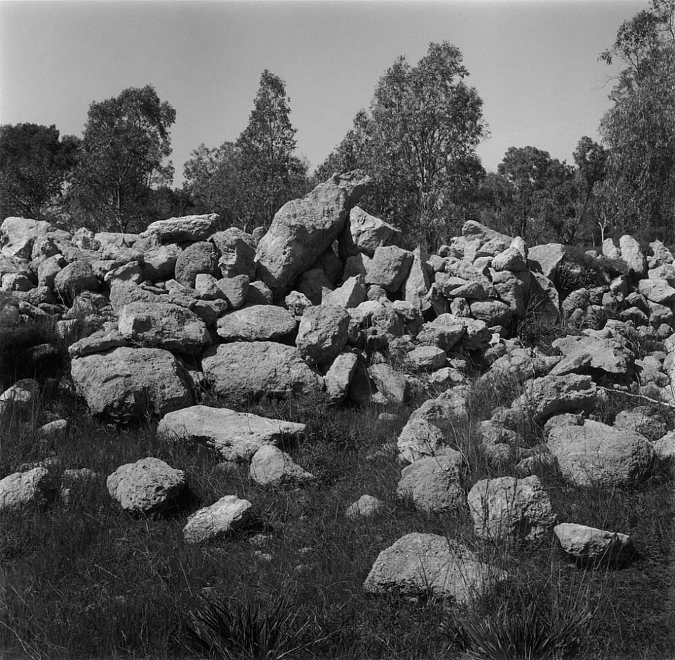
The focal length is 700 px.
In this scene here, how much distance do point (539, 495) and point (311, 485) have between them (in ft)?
6.69

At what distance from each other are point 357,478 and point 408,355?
3.40m

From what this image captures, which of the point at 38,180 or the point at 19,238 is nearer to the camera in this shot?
the point at 19,238

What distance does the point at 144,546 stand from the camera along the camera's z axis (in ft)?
16.7

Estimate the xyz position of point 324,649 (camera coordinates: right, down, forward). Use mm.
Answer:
(-72, 1755, 3832)

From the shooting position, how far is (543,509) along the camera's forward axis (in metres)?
4.92

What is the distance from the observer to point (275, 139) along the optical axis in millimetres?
24406

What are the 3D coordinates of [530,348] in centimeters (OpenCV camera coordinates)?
(288, 27, 1040)

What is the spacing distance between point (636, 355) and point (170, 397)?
705 centimetres

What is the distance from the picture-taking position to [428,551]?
4.41 meters

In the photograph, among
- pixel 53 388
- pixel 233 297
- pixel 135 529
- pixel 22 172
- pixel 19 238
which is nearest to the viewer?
pixel 135 529

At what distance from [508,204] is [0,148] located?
3256 cm

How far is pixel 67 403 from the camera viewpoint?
8.13m

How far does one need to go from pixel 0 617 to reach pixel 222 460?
298 cm

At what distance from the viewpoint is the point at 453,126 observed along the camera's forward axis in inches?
998

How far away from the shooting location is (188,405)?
8094 mm

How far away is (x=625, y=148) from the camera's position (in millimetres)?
24016

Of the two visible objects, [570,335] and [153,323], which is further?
[570,335]

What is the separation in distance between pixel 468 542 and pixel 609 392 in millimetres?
4388

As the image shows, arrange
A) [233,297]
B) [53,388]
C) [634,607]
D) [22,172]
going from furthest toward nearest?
1. [22,172]
2. [233,297]
3. [53,388]
4. [634,607]

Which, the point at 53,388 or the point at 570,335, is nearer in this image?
the point at 53,388

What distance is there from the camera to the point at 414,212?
25859mm

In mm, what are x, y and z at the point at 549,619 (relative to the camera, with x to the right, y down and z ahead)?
(1141, 1557, 3756)
